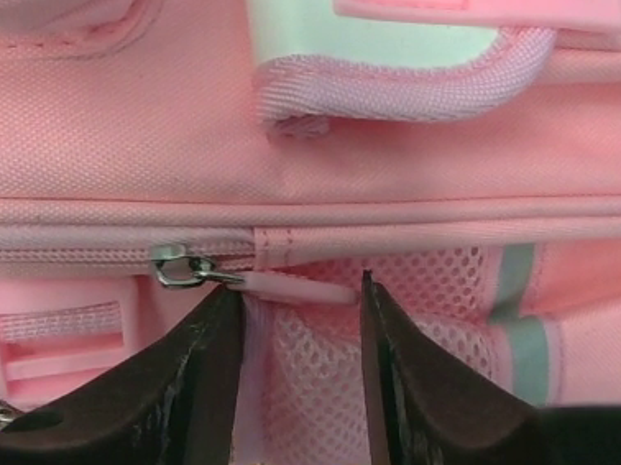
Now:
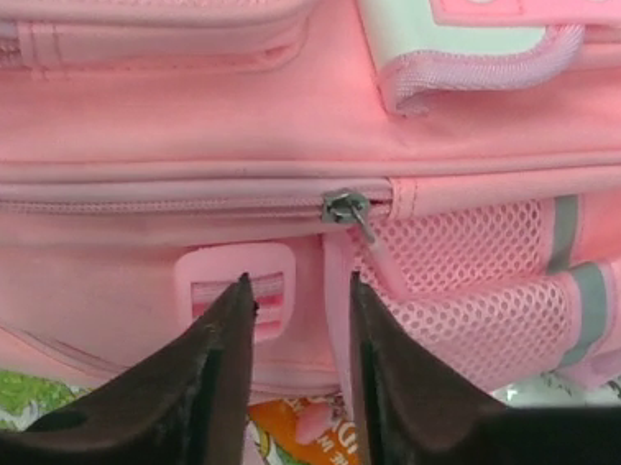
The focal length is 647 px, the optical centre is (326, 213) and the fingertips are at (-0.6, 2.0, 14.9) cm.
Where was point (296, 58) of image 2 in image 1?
[142, 35]
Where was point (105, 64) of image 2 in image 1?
out of view
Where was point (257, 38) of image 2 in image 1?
[47, 11]
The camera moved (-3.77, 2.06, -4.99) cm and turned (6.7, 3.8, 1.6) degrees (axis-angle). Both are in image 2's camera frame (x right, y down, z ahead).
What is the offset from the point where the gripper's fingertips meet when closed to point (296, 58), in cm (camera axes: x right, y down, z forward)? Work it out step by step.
Match in image 1: (142, 35)
Lens distortion: small
Corrected for the turn = (142, 35) rotated by (-6.7, -3.8, -1.6) degrees = (96, 117)
Shift in x = 96 - 296 = -200 px
Pixels from centre = 96 - 326 = -230 px
Depth = (focal length * move right - pixels from centre * move ahead) / shift = (647 * (-3.77) - (-230) * (-4.99)) / (-200) = (-2439.19 - 1147.7) / (-200) = -3586.89 / (-200) = 17.9 cm
Right of the camera = (x - centre x) * depth / focal length = (296 - 326) * 17.9 / 647 = -0.8 cm
Down from the camera = (y - centre y) * depth / focal length = (58 - 213) * 17.9 / 647 = -4.3 cm
From the fingertips = (right, down, depth) - fingertips = (-0.8, -4.3, 17.9) - (-0.6, 2.0, 14.9) = (-0.2, -6.3, 3.0) cm
Would closing now pinch that exact spot? no
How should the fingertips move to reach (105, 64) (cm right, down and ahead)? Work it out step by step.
Match in image 1: out of view, so can't triangulate
Depth by eye: about 15.0 cm
Right of the camera = (x - centre x) * depth / focal length = (105 - 326) * 15.0 / 647 = -5.1 cm
Down from the camera = (y - centre y) * depth / focal length = (64 - 213) * 15.0 / 647 = -3.5 cm
From the fingertips = (right, down, depth) - fingertips = (-5.1, -3.5, 15.0) - (-0.6, 2.0, 14.9) = (-4.5, -5.5, 0.1) cm
Would closing now pinch that exact spot? no
